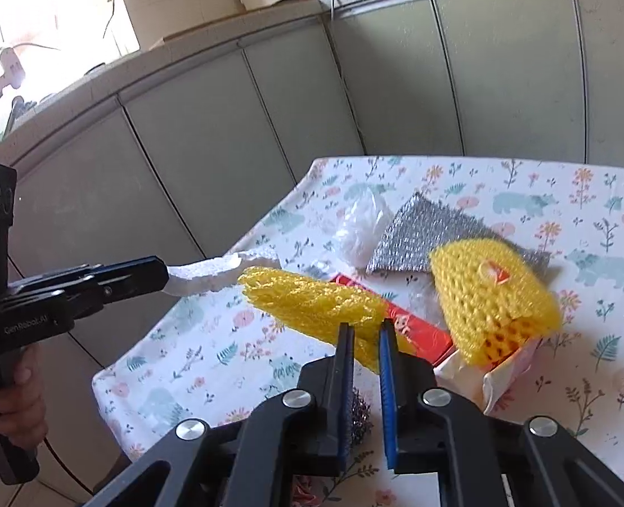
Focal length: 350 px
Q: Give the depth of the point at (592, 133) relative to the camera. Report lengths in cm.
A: 68.9 centimetres
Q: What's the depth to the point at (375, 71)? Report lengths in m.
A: 1.006 metres
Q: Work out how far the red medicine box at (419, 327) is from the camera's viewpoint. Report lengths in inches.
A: 7.6 inches
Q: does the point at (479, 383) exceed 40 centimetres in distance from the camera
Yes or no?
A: no
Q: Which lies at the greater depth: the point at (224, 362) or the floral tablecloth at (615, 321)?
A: the point at (224, 362)
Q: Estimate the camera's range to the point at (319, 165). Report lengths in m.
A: 0.513 metres
